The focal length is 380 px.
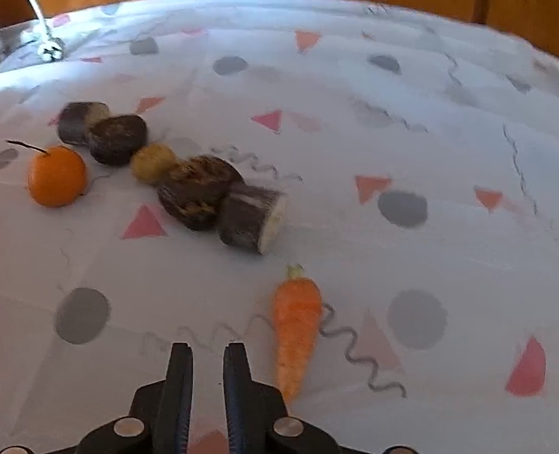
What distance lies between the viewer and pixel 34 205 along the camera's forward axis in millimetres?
209

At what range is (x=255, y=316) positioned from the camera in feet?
0.549

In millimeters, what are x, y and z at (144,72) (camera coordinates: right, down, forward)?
(-121, -149, 314)

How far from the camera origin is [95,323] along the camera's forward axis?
159 mm

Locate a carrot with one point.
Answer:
[295,323]

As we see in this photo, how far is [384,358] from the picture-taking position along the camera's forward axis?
154mm

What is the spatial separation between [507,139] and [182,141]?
237mm

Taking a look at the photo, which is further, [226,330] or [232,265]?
[232,265]

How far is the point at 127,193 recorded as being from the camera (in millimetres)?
216

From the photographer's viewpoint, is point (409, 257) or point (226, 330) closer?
point (226, 330)

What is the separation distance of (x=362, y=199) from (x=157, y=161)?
0.399ft

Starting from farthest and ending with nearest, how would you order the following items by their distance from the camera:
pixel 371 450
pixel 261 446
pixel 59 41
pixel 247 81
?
pixel 59 41
pixel 247 81
pixel 371 450
pixel 261 446

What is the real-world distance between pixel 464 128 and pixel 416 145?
0.162 ft

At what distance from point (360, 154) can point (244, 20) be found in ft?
0.775

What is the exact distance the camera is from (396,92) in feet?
0.932

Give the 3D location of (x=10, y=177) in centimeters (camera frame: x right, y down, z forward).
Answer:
(-20.0, -4.2, 22.7)

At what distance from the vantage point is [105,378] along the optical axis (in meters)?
0.141

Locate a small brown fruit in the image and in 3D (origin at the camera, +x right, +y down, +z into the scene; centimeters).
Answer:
(152, 163), at (-7.3, -3.8, 20.9)

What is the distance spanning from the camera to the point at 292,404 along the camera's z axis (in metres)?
0.140
